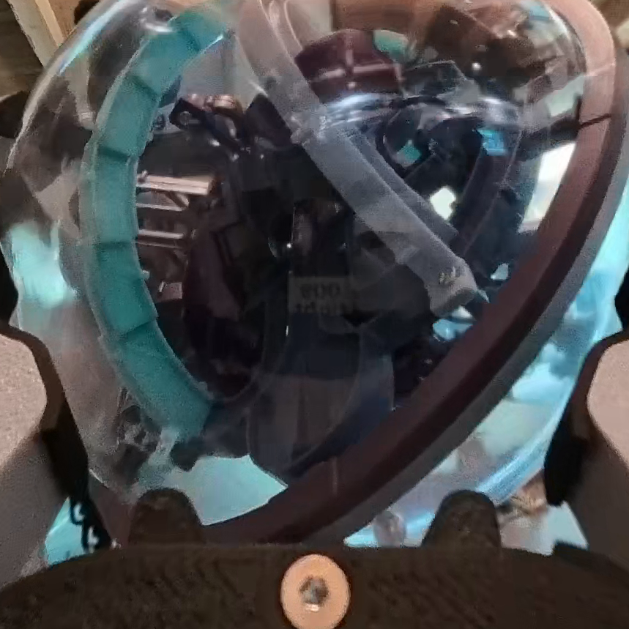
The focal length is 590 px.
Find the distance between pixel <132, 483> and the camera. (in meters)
0.123 m
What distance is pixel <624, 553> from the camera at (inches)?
2.8 in
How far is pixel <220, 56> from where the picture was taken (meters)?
0.105 m
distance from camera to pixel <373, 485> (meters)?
0.095 m
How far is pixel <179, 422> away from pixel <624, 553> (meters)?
0.072 m
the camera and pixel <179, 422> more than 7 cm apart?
Yes
